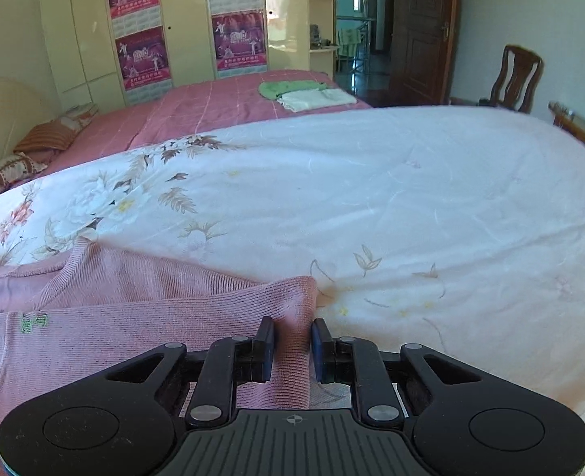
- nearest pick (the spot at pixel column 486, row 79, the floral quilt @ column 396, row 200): the floral quilt @ column 396, row 200
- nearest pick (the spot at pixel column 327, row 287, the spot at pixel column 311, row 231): the spot at pixel column 327, row 287
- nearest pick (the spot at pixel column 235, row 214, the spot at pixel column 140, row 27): the spot at pixel column 235, row 214
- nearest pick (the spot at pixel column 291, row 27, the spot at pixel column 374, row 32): the spot at pixel column 291, row 27
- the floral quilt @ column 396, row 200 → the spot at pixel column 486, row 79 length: 247.8 cm
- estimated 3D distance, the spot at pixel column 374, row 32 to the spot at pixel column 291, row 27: 247.2 cm
